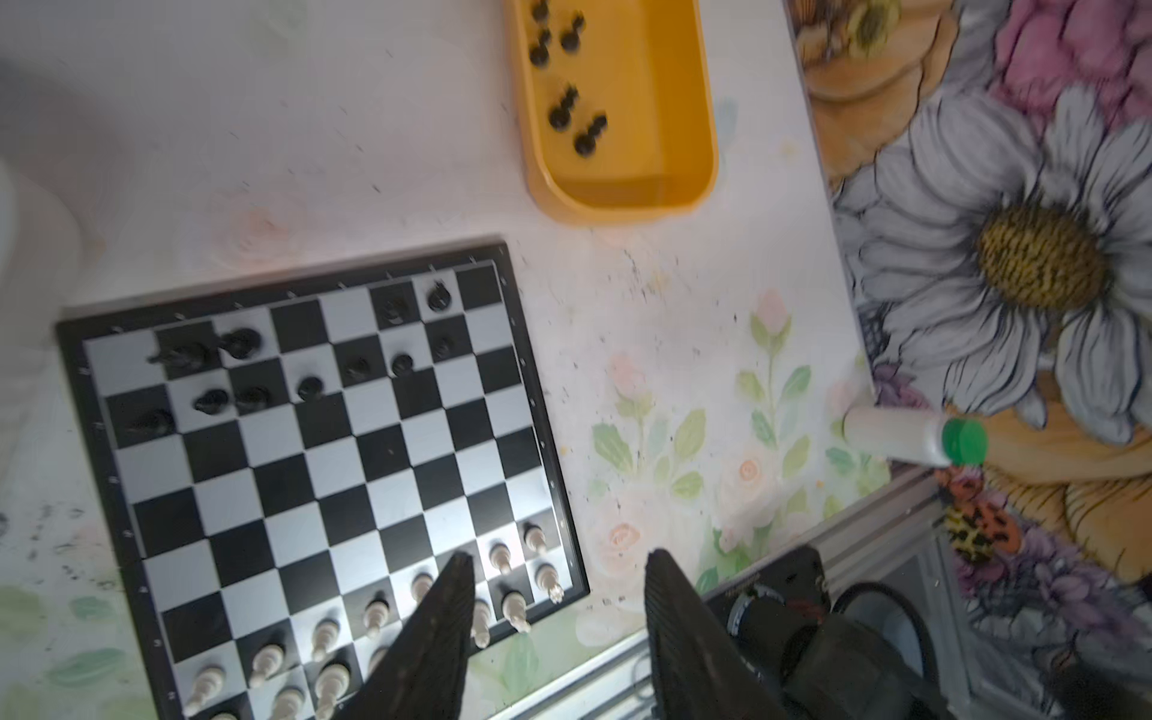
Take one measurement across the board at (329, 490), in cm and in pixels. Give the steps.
True size ≈ 25.3 cm
Edge pixels: (279, 281), (370, 657)
Size in pixels = sqrt((370 - 279)^2 + (657 - 281)^2) = 387 px
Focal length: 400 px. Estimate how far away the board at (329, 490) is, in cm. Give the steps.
Distance = focal length * true size / size in pixels = 400 * 25.3 / 387 = 26.1 cm
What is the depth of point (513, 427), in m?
0.33
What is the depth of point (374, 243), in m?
0.32
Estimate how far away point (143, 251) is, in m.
0.27
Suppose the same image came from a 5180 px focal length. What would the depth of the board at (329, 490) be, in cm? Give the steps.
Distance = focal length * true size / size in pixels = 5180 * 25.3 / 387 = 338.6 cm
